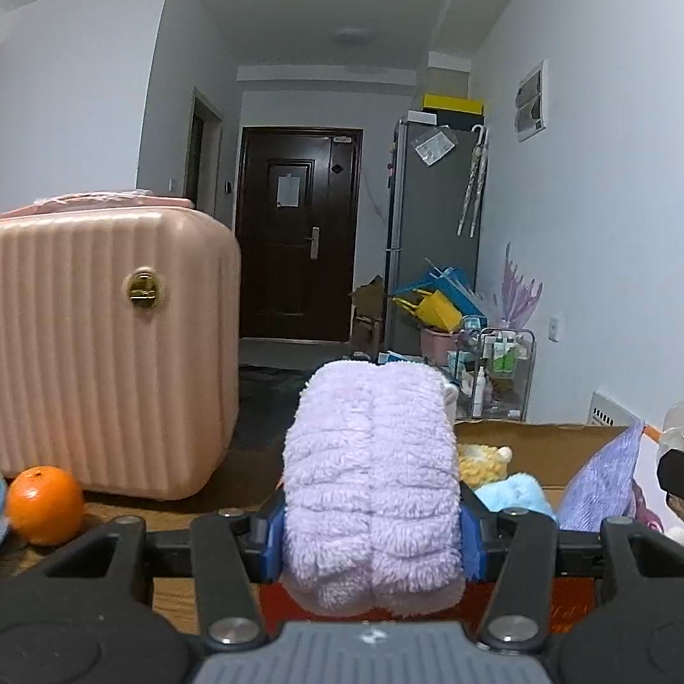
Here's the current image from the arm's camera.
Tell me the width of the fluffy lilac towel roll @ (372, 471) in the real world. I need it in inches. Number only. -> 1.9
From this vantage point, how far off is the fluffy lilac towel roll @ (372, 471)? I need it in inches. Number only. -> 4.9
